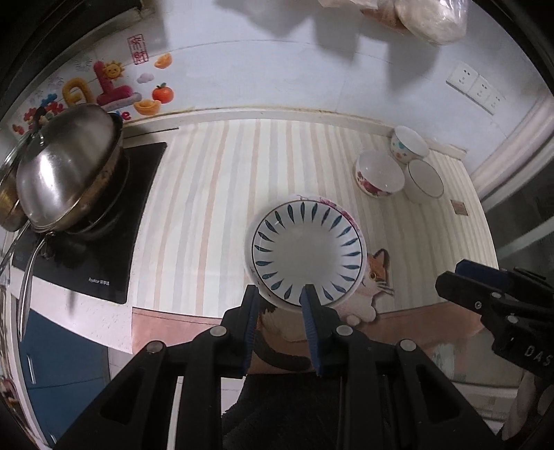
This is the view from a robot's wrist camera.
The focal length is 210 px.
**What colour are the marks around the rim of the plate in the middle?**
Blue

**Which of these is closer to the viewer: the point at <299, 106> or the point at <124, 174>?**
Pretty sure it's the point at <124, 174>.

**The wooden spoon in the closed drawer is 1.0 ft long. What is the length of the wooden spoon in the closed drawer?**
1.0 ft

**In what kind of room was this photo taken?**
A kitchen

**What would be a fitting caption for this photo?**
Gripper above tableware on a counter

**ok so the spot at <409, 142> and the spot at <334, 205>, which one is further away from the camera in this shot**
The spot at <409, 142> is deeper.

**In this picture, how far from the camera is the spot at <424, 180>? I need it in m. Roughly is fine.**
Roughly 0.42 m from the viewpoint.

